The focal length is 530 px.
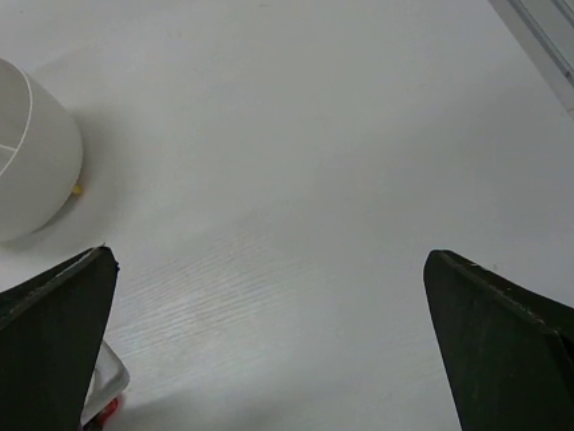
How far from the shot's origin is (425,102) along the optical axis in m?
0.423

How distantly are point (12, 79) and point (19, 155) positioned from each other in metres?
0.090

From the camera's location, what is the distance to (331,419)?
1.176 feet

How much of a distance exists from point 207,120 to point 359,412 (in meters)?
0.269

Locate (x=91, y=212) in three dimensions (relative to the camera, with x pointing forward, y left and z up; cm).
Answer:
(46.0, 17.4, 0.3)

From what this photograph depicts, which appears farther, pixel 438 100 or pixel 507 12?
pixel 507 12

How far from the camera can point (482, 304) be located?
11.0cm

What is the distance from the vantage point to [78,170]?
1.500 ft

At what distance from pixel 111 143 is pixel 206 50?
0.127 meters

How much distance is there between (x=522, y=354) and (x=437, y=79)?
0.369 m

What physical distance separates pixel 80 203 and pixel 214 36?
202 mm

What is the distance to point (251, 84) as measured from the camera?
18.43 inches

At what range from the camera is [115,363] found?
26.4 centimetres

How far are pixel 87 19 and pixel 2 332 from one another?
542 mm

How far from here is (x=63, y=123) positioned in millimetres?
439

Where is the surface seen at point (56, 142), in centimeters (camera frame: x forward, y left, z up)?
(42.5, 19.1, 6.1)

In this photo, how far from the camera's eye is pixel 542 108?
0.398m

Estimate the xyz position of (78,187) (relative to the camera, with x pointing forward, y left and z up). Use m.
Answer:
(0.471, 0.190, 0.026)

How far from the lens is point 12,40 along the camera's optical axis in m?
0.564

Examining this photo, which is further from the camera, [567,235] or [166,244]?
[166,244]

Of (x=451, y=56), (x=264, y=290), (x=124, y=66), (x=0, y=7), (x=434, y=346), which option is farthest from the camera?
(x=0, y=7)

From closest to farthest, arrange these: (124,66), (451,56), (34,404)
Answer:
(34,404), (451,56), (124,66)

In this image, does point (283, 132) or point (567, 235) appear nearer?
point (567, 235)
